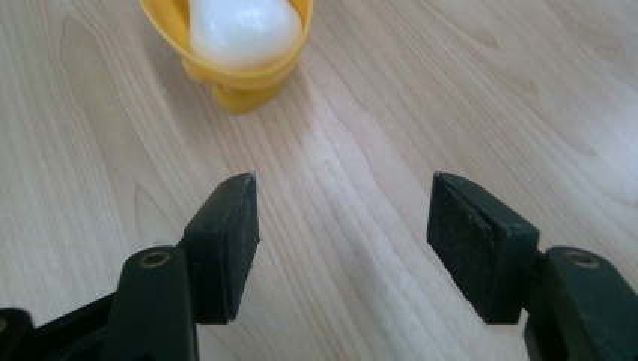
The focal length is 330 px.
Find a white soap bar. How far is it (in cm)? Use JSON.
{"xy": [244, 30], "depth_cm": 13.5}
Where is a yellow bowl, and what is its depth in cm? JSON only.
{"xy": [244, 87], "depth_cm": 14.2}
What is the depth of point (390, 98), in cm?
18.6
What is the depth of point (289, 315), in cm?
15.0
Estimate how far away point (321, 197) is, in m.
0.167
